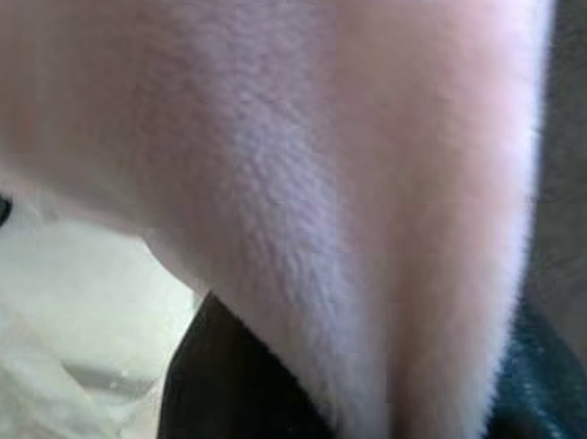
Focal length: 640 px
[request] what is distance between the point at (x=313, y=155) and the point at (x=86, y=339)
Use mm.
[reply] 682
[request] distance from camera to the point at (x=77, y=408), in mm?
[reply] 698
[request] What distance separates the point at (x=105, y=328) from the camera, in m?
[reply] 0.686
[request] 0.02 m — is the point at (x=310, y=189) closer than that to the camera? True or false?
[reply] False
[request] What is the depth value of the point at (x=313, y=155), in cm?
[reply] 5.6
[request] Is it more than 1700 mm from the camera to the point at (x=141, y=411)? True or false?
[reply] False
